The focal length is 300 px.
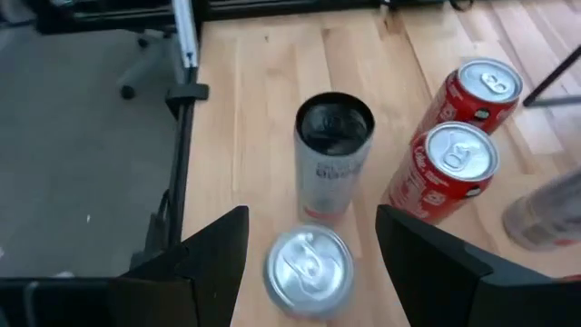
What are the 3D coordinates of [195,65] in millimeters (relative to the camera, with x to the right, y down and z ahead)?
(-143, -153, 457)

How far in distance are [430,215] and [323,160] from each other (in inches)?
5.28

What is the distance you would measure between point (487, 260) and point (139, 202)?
137.5cm

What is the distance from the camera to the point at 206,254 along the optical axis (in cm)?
6.7

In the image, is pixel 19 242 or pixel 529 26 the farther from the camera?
pixel 19 242

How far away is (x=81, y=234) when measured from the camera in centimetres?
119.1

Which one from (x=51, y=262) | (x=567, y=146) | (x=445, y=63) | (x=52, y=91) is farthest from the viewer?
(x=52, y=91)

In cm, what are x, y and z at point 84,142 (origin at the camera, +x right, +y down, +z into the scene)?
(-98.0, -10.8, 141.8)

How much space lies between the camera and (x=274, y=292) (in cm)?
18.8

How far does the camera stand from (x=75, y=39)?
70.53 inches

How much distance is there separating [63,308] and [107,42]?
7.107ft

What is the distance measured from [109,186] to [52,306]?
4.826 ft

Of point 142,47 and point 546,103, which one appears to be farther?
point 142,47

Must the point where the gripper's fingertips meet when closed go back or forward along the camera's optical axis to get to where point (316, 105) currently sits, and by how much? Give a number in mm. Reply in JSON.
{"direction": "forward", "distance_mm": 102}

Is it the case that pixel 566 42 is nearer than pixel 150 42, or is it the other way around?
pixel 566 42

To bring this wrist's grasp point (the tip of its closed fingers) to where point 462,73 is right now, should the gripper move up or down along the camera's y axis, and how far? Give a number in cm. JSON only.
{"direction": "up", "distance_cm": 10.1}

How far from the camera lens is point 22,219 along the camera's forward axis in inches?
48.75

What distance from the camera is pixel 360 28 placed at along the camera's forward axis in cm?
48.5

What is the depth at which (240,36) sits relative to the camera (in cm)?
48.7

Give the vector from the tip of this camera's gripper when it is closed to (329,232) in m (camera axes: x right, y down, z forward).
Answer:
(0.018, 0.028, 0.095)

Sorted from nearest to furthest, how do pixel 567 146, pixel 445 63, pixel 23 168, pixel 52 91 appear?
pixel 567 146, pixel 445 63, pixel 23 168, pixel 52 91

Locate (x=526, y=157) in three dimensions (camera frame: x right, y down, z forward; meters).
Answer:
(0.292, -0.008, 0.359)

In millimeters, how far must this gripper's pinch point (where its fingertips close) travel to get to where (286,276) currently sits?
95

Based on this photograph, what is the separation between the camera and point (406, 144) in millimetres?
375

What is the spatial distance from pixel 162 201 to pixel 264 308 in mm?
165

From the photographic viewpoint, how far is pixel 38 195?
1289 mm

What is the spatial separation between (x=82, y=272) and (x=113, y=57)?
1.203 m
